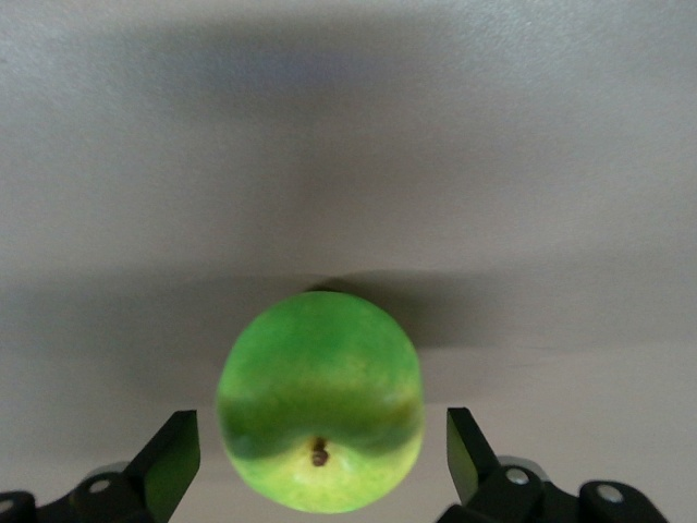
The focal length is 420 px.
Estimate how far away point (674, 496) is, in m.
0.241
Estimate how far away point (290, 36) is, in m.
0.146
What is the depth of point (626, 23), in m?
0.136
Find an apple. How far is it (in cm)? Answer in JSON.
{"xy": [320, 403], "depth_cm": 14.4}
